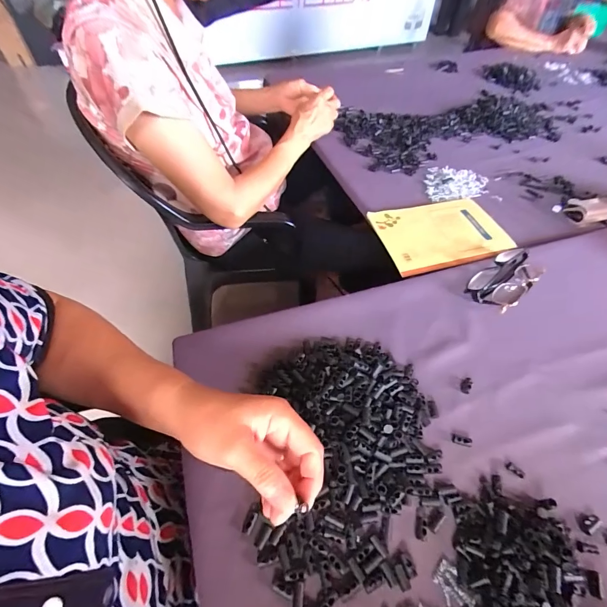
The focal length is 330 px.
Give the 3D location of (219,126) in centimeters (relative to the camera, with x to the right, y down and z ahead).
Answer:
(-15.1, -31.9, 60.3)

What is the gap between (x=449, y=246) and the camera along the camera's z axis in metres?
0.541

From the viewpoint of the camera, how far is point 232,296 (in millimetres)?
863

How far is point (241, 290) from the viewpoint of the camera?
848mm

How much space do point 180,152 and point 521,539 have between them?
604mm

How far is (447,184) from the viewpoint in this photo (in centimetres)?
66.5

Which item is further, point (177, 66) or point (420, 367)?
point (177, 66)

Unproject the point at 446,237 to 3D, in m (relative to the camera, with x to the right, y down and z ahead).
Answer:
(0.237, -0.109, 0.553)

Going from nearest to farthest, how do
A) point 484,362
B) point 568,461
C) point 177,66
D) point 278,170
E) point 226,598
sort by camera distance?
point 226,598
point 568,461
point 484,362
point 177,66
point 278,170

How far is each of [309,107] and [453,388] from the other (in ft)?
1.930

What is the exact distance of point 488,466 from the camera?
341 mm

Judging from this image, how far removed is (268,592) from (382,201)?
0.654m

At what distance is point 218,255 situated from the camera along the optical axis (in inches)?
30.42

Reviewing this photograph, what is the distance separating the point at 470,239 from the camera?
555mm

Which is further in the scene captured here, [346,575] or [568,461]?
[568,461]

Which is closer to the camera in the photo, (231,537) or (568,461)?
(231,537)

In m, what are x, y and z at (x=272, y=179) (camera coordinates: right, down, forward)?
(-0.059, -0.232, 0.622)

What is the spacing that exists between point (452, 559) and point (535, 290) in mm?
367

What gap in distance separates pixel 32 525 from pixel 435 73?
4.822 feet

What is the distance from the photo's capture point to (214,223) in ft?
1.997

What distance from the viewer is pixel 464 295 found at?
47.0cm

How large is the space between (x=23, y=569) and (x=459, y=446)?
0.358 metres

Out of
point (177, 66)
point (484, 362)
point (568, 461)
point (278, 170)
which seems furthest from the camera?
point (278, 170)
